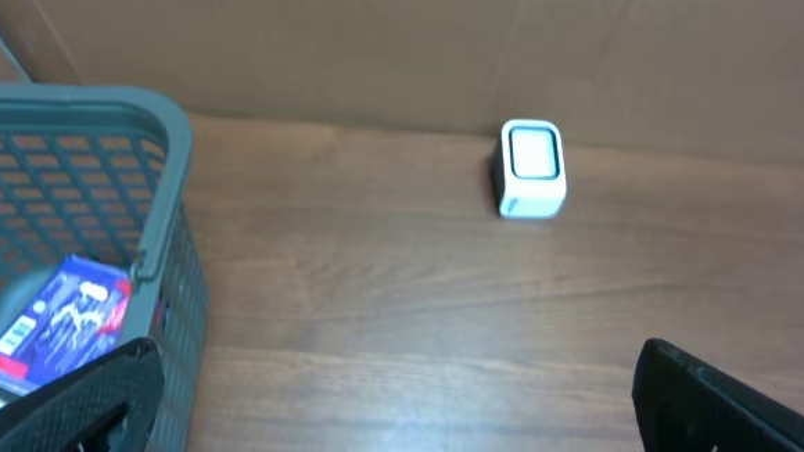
I need to line up with the basket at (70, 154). How far sideways, in centimeters? Reply in plain English.
28.4 cm to the left to line up with the basket.

How far must the end effector move forward until its tips are level with the basket, in centimeters? Tell me briefly.
30.2 cm forward.

